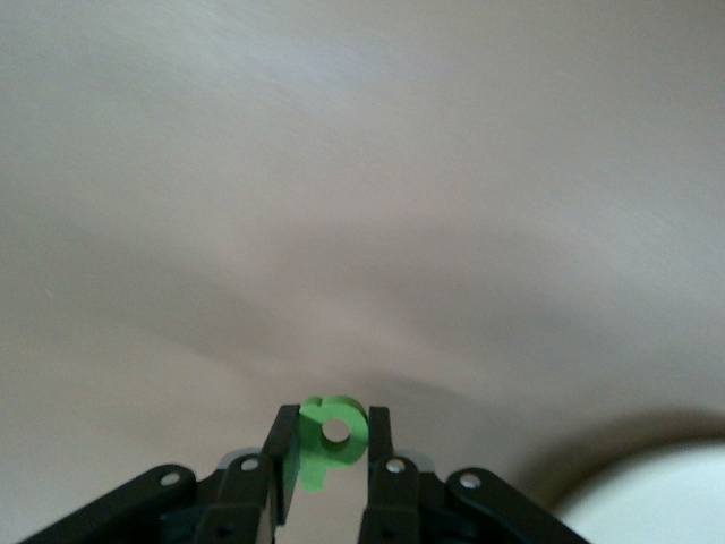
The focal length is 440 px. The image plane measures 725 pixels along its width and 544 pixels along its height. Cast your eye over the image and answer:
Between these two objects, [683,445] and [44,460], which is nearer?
[683,445]

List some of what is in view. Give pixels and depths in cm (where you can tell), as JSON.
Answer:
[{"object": "beige plate", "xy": [653, 500], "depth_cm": 22.1}, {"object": "stem", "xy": [331, 436]}]

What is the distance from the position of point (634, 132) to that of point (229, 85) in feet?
0.586

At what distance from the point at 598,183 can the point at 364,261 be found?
11.1 centimetres

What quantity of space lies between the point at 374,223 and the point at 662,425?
0.176 m

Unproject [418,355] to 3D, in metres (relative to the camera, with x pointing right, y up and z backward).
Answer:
(0.026, -0.040, -0.216)

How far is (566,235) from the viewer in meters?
0.200

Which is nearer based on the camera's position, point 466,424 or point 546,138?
point 546,138

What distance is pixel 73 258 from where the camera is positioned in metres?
0.212

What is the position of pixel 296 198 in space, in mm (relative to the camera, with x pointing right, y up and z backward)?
(-32, 34, -202)

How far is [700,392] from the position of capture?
0.213m

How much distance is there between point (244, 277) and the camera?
211 millimetres

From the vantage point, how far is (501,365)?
0.215 m

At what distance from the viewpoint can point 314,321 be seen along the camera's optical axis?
214 millimetres

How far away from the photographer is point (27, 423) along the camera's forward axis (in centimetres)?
23.4

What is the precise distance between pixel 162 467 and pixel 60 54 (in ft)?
0.610

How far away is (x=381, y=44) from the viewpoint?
0.186 meters

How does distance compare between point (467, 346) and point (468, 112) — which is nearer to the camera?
point (468, 112)
